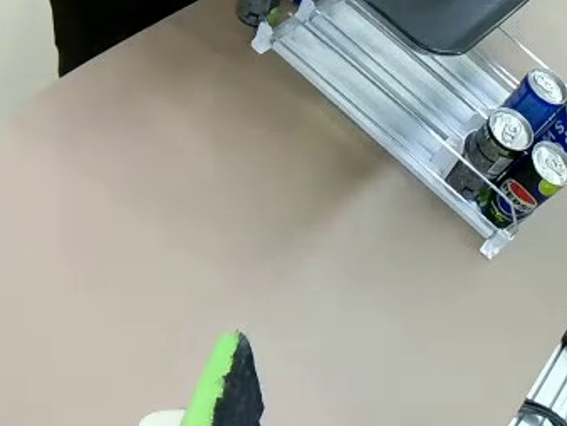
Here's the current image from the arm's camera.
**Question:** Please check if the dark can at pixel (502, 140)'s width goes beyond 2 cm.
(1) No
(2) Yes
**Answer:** (2) Yes

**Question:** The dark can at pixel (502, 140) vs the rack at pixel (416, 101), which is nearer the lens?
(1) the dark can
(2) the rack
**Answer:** (1) the dark can

